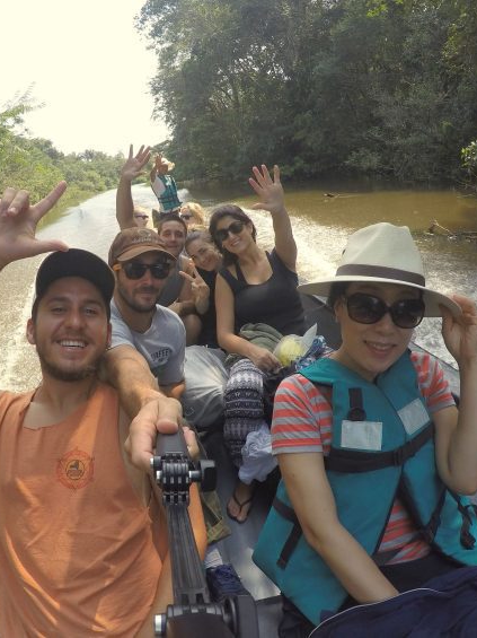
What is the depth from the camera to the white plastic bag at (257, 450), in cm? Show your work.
Edges: (261, 424), (261, 482)
True size parallel to the image plane: about 23.0 cm
Size in pixels = 482 - 424 = 58 px
Focal length: about 520 px
Distance from the camera = focal length * true size / size in pixels = 520 * 23.0 / 58 = 206.2 cm
